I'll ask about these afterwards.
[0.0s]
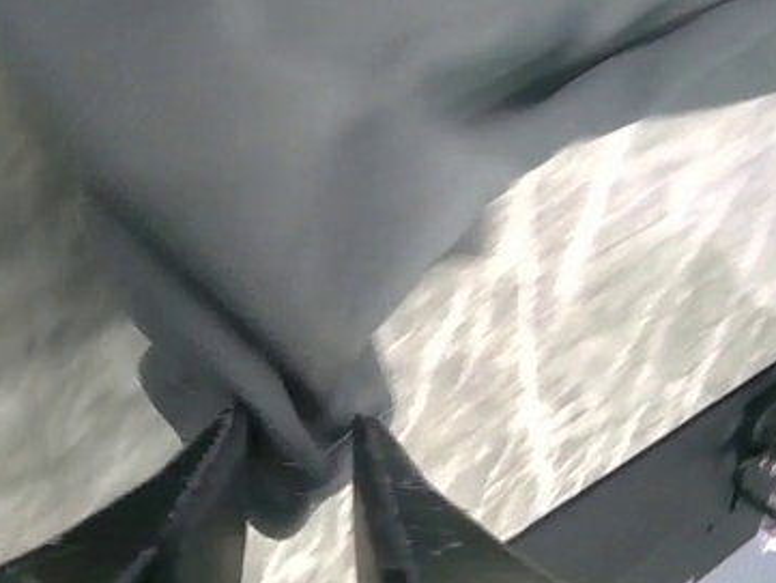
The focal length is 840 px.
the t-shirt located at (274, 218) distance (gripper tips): 52 millimeters.
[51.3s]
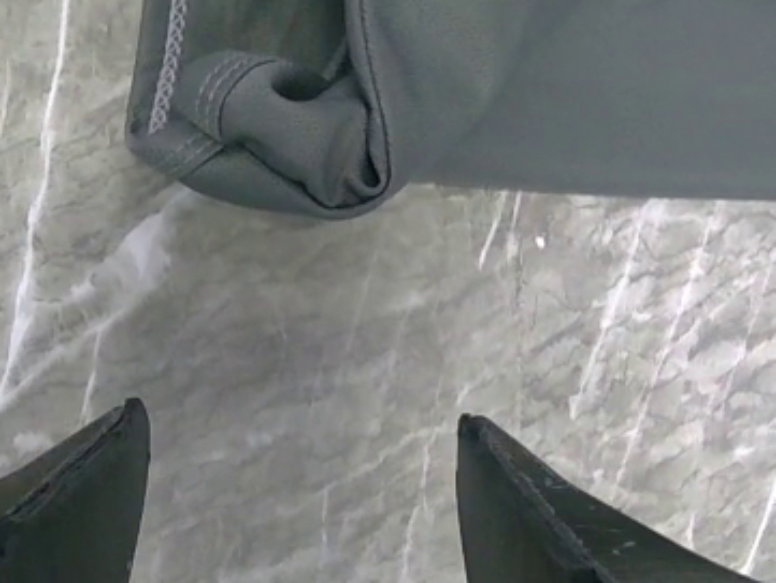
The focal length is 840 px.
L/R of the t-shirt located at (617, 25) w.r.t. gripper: Right.
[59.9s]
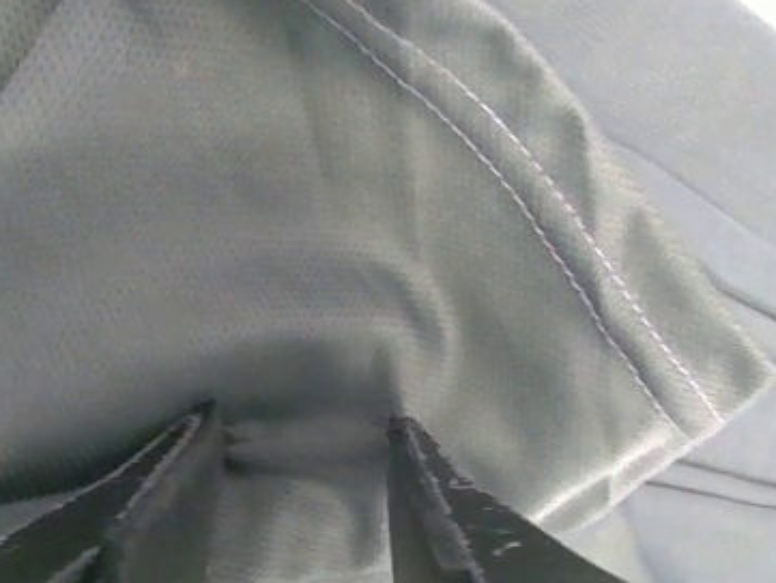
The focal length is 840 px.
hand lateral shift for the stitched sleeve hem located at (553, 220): Right 45 millimeters.
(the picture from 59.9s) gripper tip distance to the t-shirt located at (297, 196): 41 millimeters.
